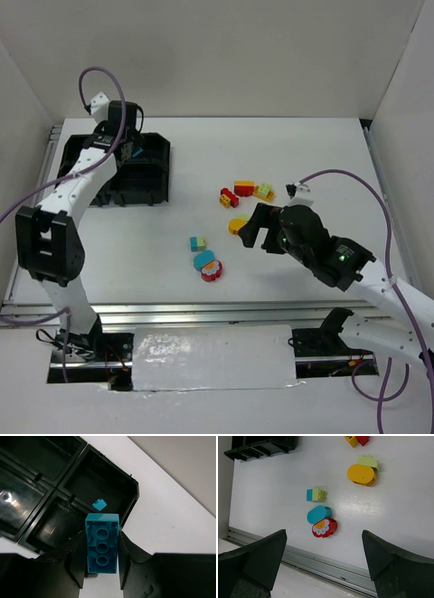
Quick sanity check: is the black tray at pixel <130, 508> closer than 0.47 metres to the end effector tips? (yes/no)
Yes
Are my fingertips within 0.025 metres of the teal-blue brick at pixel <102, 537>? (yes/no)
Yes
